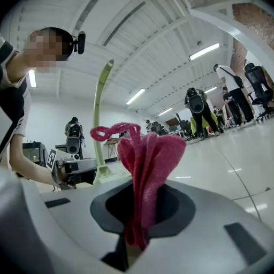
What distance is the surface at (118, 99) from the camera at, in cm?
about 391 centimetres
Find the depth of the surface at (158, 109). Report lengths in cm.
about 599 centimetres
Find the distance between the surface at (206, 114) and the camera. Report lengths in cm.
about 142 centimetres
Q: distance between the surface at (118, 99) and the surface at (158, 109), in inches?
about 133 inches
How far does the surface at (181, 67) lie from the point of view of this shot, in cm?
about 235 centimetres
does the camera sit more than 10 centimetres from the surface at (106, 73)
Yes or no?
yes
